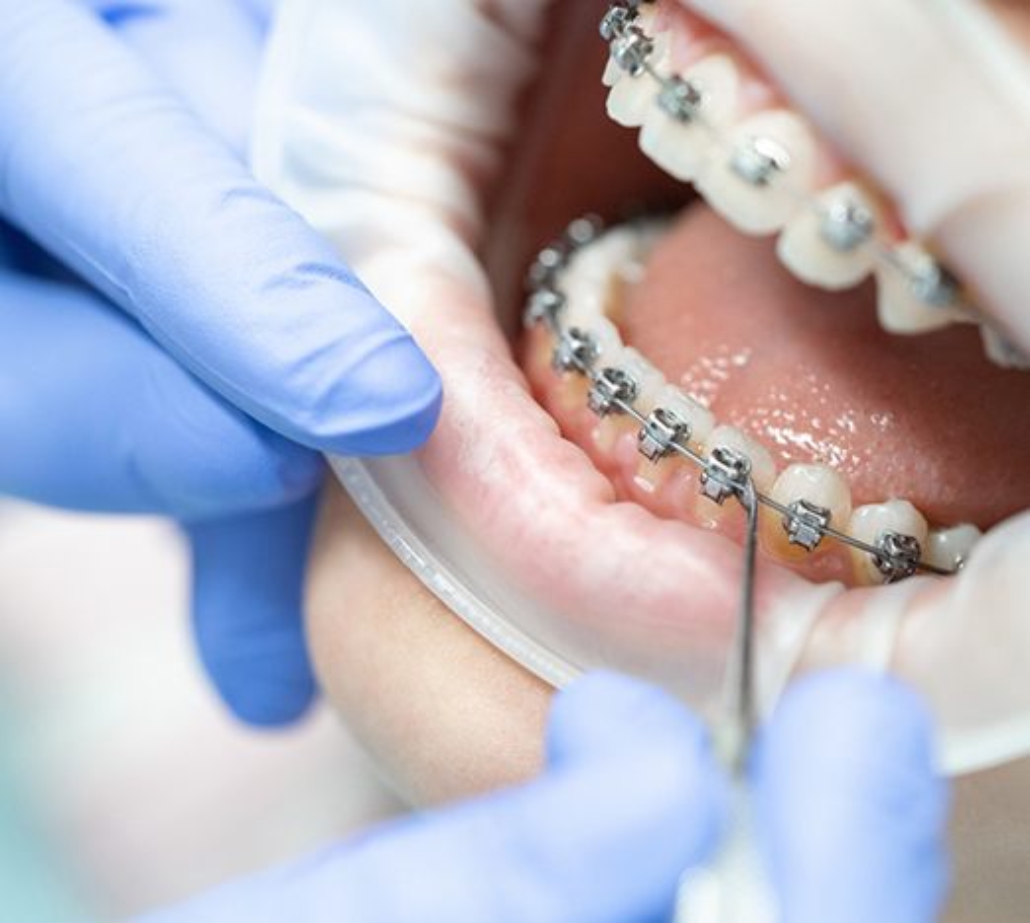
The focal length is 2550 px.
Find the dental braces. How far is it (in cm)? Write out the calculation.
Pixel: (675, 430)
Endpoints: (529, 292), (896, 580)
Size in the image = √((896 − 529)² + (580 − 292)²) = 467 px
Physical size ≈ 4.9 cm
Depth = focal length × physical size / size in the image = 2550 × 4.9 / 467 = 26.8 cm
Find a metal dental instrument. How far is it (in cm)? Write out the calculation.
Pixel: (744, 643)
Endpoints: (736, 774), (748, 474)
Size in the image = √((748 − 736)² + (774 − 474)²) = 300 px
Physical size ≈ 2.7 cm
Depth = focal length × physical size / size in the image = 2550 × 2.7 / 300 = 22.9 cm
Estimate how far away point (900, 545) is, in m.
0.27
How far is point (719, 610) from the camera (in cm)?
24.9
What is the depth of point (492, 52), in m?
0.29
